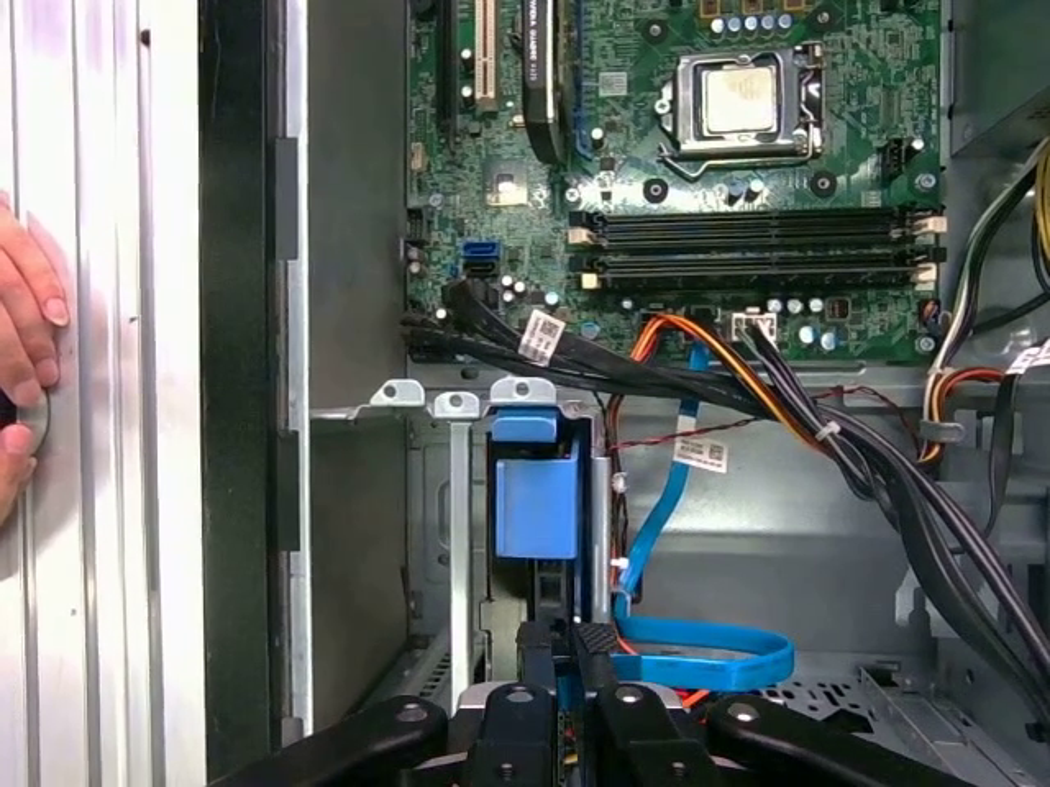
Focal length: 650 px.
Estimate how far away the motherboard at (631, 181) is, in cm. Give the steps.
Physical size ≈ 24.4 cm
Endpoints: (409, 181), (940, 181)
Apparent size = 940 - 409 = 531 px
Depth = focal length · physical size / apparent size = 650 · 24.4 / 531 = 29.9 cm
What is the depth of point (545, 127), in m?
0.249
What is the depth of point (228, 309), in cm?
16.6
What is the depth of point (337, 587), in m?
0.237
